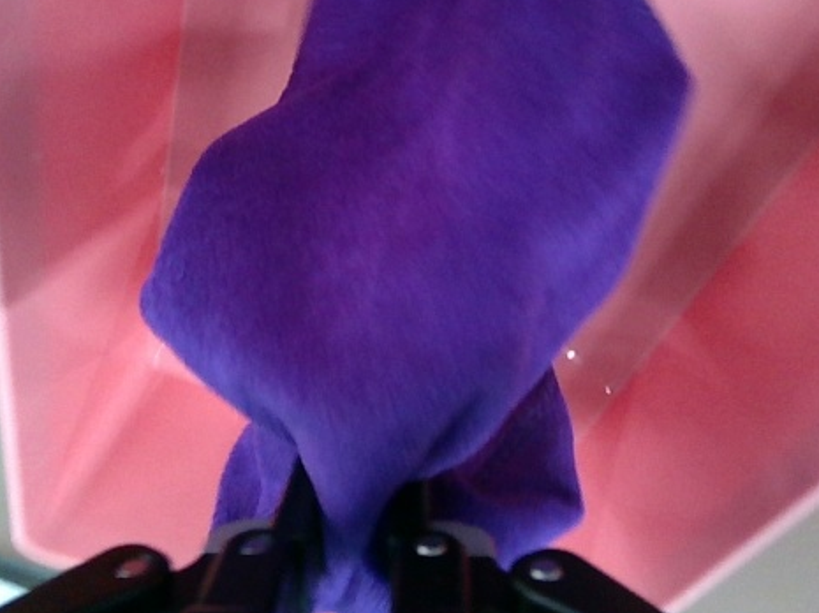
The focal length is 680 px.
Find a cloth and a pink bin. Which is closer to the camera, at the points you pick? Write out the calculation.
Cloth: pixel (388, 252), depth ≈ 14.8 cm
Pink bin: pixel (782, 332), depth ≈ 22.3 cm
Depths: 14.8 < 22.3
Closer to the camera: cloth
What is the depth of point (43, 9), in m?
0.157
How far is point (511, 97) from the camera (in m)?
0.176
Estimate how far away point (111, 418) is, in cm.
31.9
